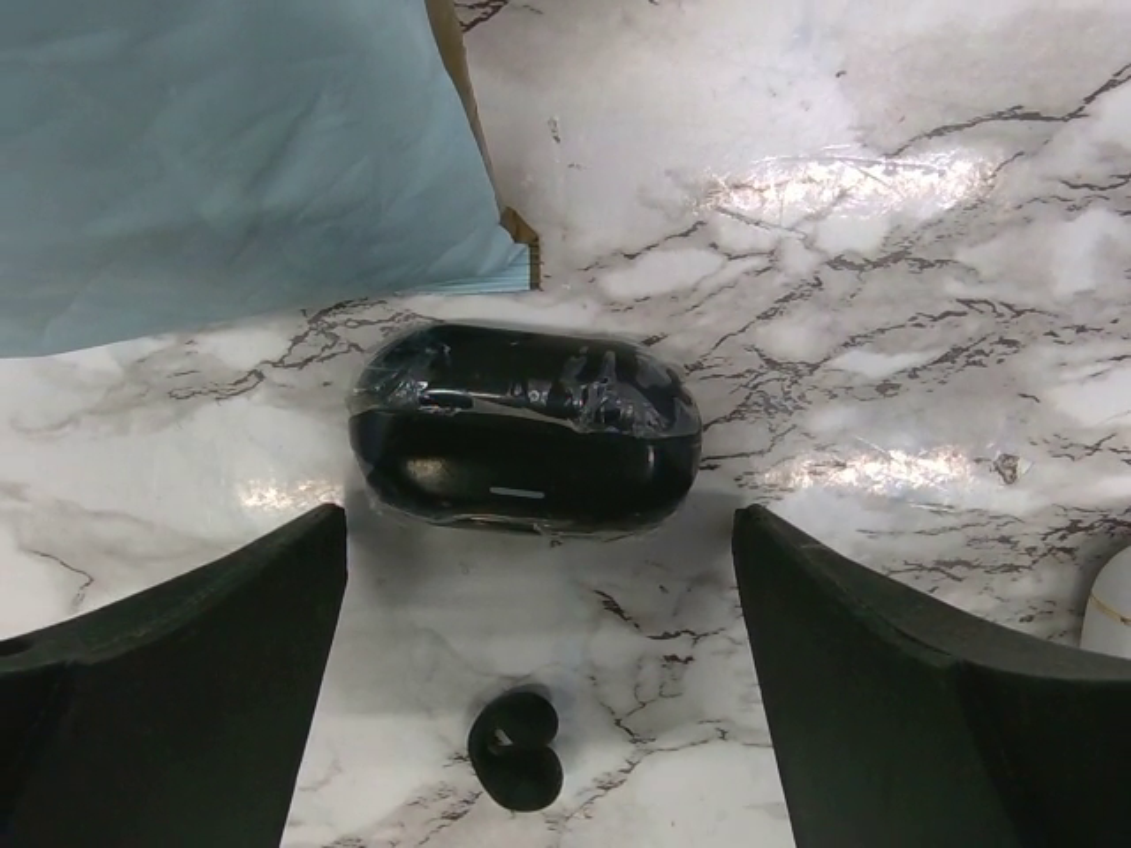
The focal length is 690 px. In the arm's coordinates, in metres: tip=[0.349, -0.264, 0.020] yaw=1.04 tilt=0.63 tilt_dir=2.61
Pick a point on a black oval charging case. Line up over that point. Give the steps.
Black oval charging case: at (481, 424)
Spot straight below the gripper: (540, 519)
Offset right in the image: about -0.008 m
Offset up in the image: about 0.026 m
Image right, in the arm's axes = (cos(yaw), sin(yaw)) = (cos(1.04), sin(1.04)) = (0.506, 0.862)
Image up, in the arm's axes = (-sin(yaw), cos(yaw)) = (-0.862, 0.506)
Move = offset right * image right + offset up * image up = -0.008 * (0.506, 0.862) + 0.026 * (-0.862, 0.506) = (-0.026, 0.006) m
Target = tip + move = (0.349, -0.264) + (-0.026, 0.006) = (0.323, -0.258) m
Length of the move = sqrt((-0.026)^2 + 0.006^2) = 0.027 m
Lined up already (within 0.02 m)? 0.027 >= 0.02, so no
